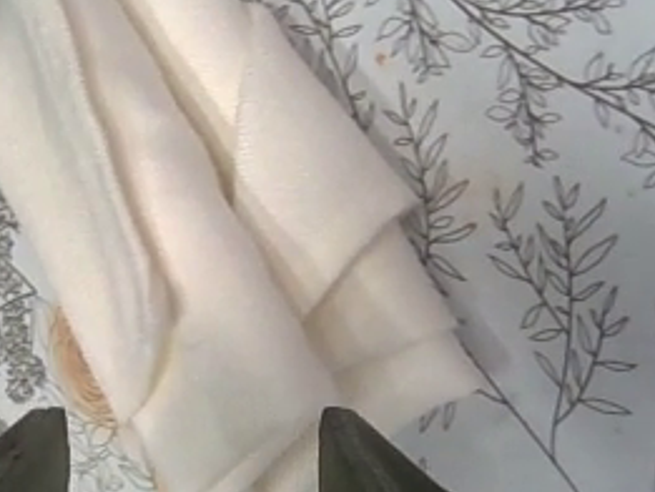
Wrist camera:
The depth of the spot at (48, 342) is 275 millimetres.
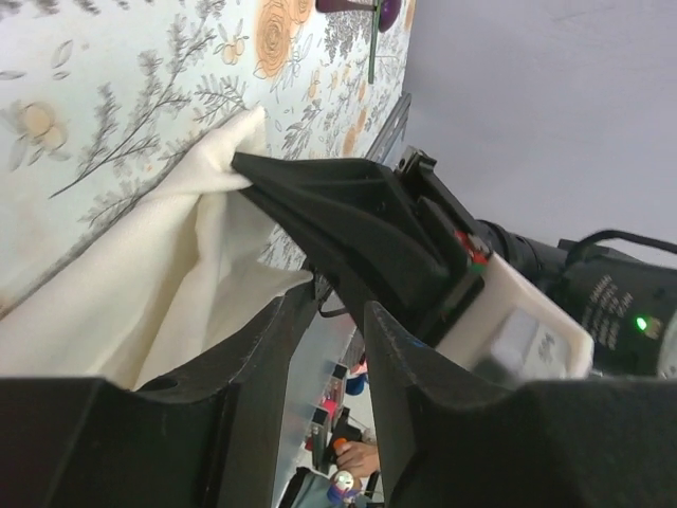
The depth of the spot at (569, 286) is 197 millimetres.
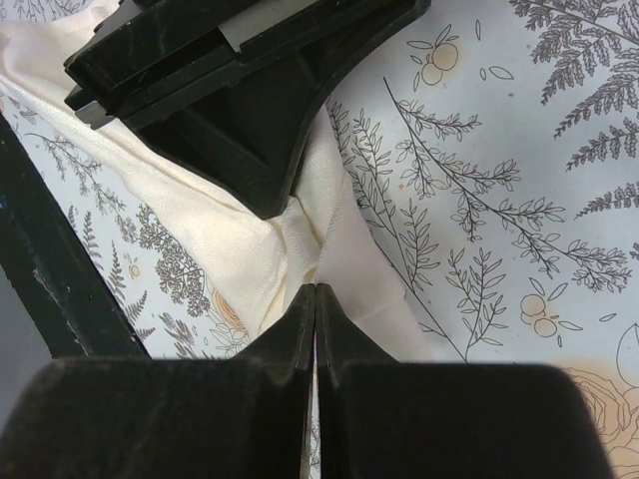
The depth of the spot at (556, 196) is 146 millimetres.
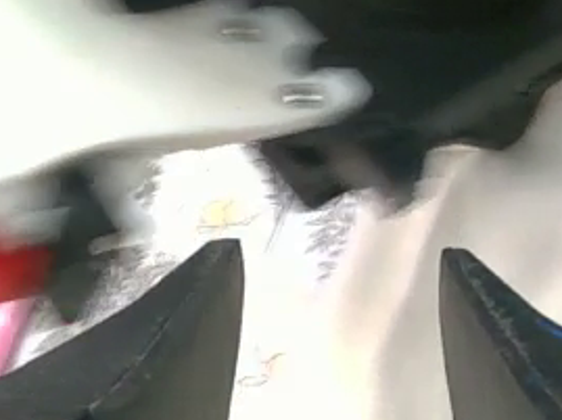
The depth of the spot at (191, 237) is 304 millimetres.
